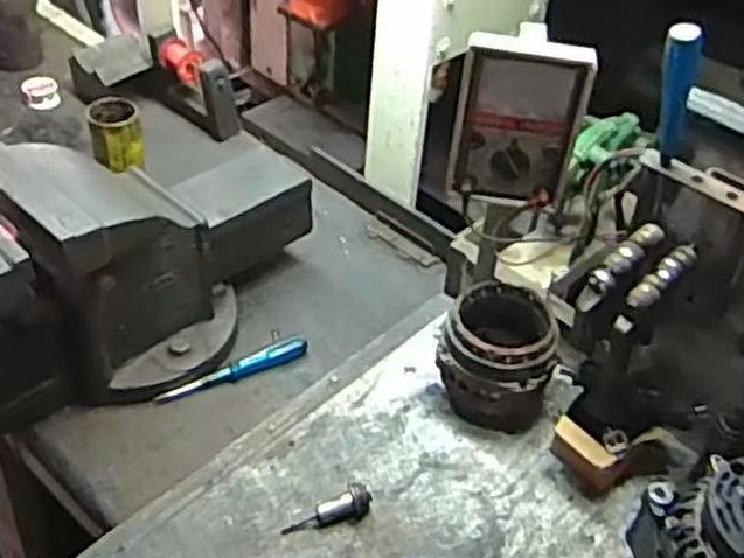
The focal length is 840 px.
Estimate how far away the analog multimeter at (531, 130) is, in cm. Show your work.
Edges: (528, 34), (497, 204)
Physical size parallel to the image plane ≈ 17.8 cm
Size in pixels = sqrt((528 - 497)^2 + (204 - 34)^2) = 173 px
Distance from the camera = focal length * physical size / size in pixels = 840 * 17.8 / 173 = 86.4 cm
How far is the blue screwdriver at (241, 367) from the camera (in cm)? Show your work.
Edges: (161, 403), (306, 339)
Physical size parallel to the image plane ≈ 19.7 cm
Size in pixels = sqrt((306 - 161)^2 + (403 - 339)^2) = 158 px
Distance from the camera = focal length * physical size / size in pixels = 840 * 19.7 / 158 = 104.7 cm
